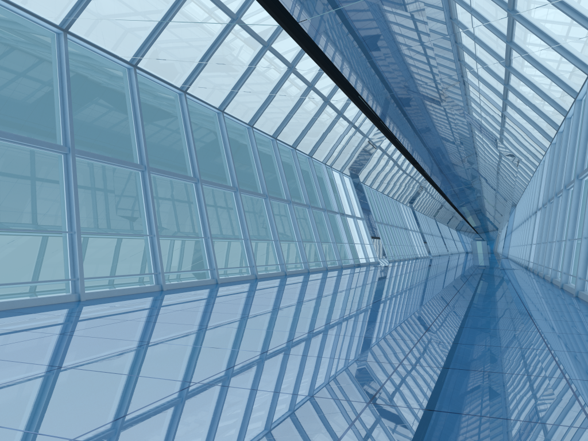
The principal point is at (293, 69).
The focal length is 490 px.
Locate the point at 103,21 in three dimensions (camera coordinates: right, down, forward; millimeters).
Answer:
(-3106, -775, 7933)

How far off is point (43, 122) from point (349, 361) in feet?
175

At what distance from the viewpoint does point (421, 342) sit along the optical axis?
13.4 ft

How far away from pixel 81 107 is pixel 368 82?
153 ft

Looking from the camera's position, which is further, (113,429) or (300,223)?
(300,223)

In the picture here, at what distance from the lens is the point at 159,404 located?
243 centimetres

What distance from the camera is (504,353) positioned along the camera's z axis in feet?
12.1

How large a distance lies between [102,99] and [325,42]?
46.4 m

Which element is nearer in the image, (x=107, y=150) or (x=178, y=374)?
(x=178, y=374)

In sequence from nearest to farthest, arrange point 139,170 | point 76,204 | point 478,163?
point 76,204 < point 139,170 < point 478,163

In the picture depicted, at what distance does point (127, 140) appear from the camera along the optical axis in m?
45.6

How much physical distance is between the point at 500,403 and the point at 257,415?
1246mm

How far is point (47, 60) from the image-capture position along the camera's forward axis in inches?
2058

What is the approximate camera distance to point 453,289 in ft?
30.9

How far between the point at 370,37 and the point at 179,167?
36.6 metres

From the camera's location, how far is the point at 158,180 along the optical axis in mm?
41724

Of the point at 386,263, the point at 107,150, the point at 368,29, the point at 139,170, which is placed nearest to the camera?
the point at 368,29

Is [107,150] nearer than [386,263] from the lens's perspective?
No

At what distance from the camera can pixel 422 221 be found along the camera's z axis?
172 ft

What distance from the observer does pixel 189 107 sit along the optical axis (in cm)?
4453

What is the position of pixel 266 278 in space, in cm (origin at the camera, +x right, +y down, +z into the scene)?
(-72, 537, 1248)

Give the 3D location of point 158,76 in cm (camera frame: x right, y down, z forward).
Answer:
(-315, 18, 1127)

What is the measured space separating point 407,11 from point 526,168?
16.6 metres
